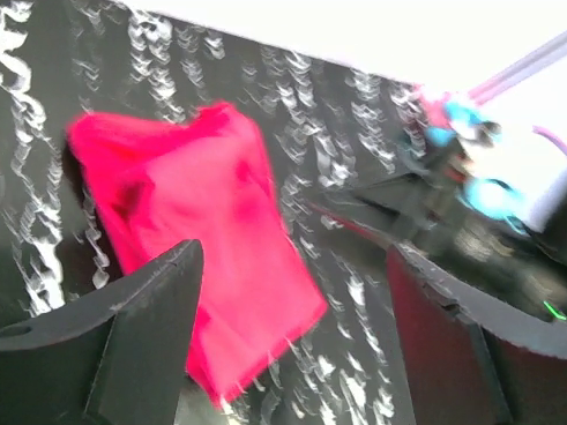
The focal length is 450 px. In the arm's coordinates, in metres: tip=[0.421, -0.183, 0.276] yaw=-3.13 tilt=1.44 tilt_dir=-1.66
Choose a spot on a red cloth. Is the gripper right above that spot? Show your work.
Red cloth: at (169, 184)
Spot straight below the gripper: (83, 368)
Gap right in the image ≈ 0.012 m
Gap up in the image ≈ 0.125 m
Image right, in the arm's axes = (cos(yaw), sin(yaw)) = (cos(-3.13), sin(-3.13)) = (-1.000, -0.012)
Image up, in the arm's axes = (-sin(yaw), cos(yaw)) = (0.012, -1.000)
Move = gap right · image right + gap up · image up = 0.012 · (-1.000, -0.012) + 0.125 · (0.012, -1.000) = (-0.011, -0.125) m
Goal = tip + move = (0.421, -0.183) + (-0.011, -0.125) = (0.410, -0.308) m
Length of the move = √((-0.011)² + (-0.125)²) = 0.125 m
Lined up (within 0.02 m)? 0.125 ≥ 0.02, so no
